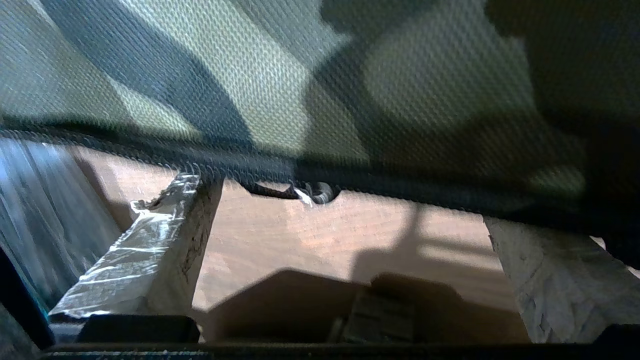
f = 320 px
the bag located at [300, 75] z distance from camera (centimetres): 7.9
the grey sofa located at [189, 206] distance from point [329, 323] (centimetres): Not in view
